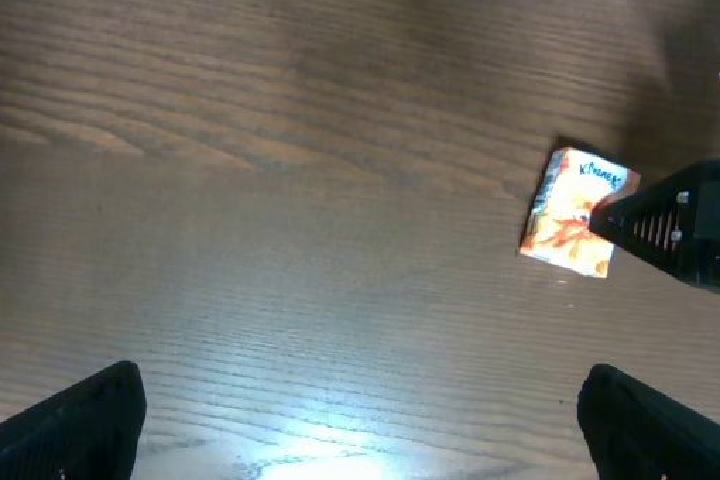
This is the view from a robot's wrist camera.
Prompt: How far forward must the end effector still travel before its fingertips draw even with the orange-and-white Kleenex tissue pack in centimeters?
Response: Approx. 21 centimetres.

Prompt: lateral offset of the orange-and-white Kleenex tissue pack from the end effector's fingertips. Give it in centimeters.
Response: 15 centimetres to the right.

